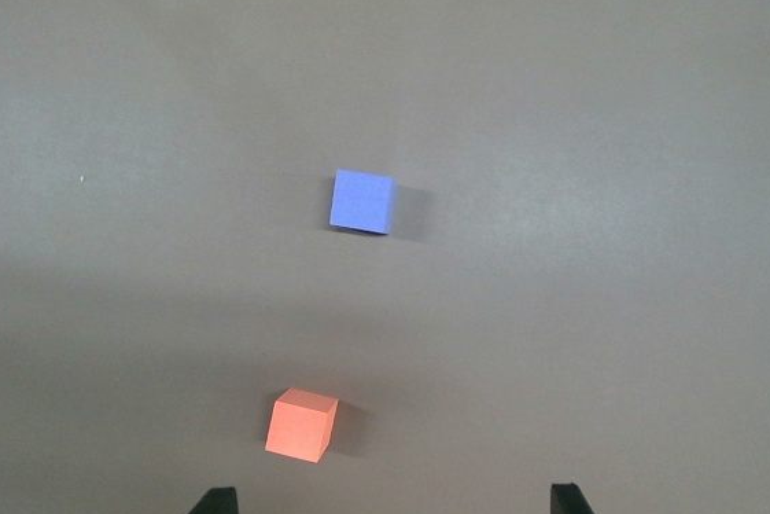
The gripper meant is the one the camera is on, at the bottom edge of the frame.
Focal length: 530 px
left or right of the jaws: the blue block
Left
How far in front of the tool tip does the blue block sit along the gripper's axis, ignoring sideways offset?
42.2 cm
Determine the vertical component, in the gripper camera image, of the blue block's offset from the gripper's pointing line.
Up 12.5 cm
